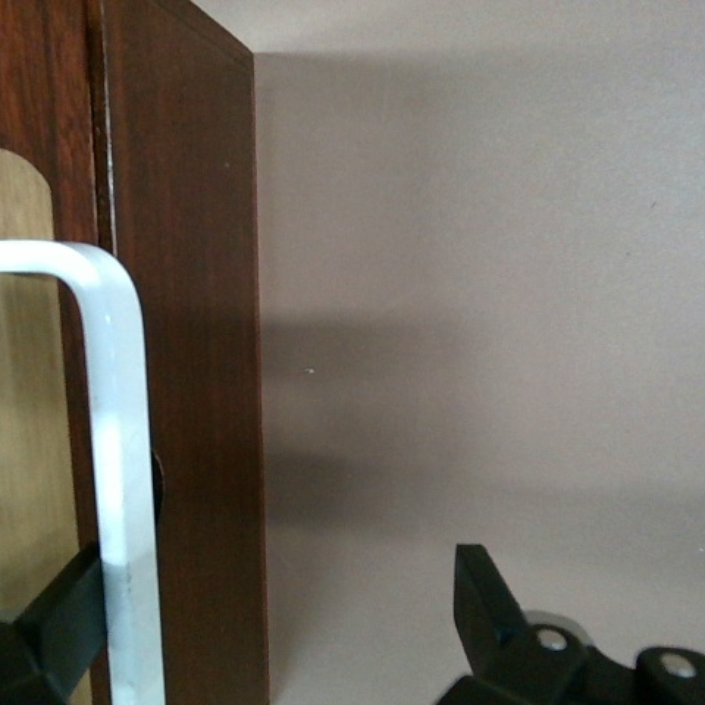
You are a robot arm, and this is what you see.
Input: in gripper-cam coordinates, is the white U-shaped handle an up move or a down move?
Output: Shift up, then it points at the white U-shaped handle.
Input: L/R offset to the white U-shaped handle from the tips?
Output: Close to 40 millimeters left.
